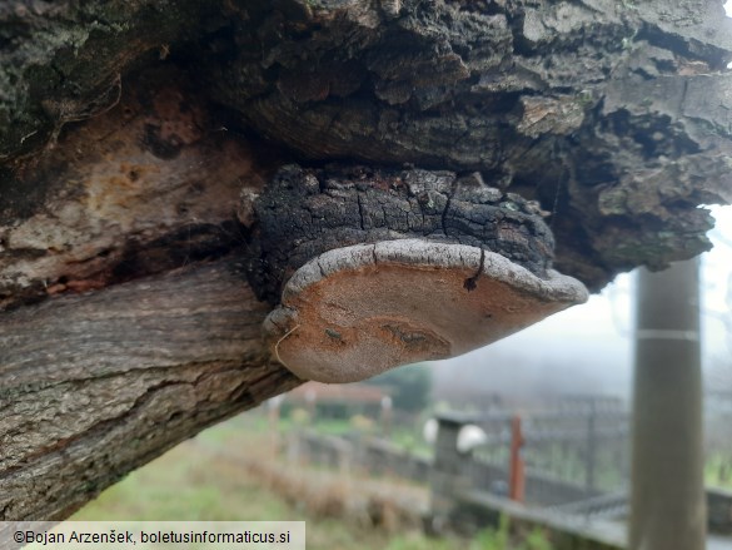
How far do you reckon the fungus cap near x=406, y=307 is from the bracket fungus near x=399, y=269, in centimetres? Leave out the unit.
2.1
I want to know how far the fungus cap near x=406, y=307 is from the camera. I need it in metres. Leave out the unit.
0.355
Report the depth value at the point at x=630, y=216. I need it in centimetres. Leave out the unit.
39.2
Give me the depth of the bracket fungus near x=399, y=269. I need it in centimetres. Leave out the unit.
34.3
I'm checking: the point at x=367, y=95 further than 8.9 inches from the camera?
yes
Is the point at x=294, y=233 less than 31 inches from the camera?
yes
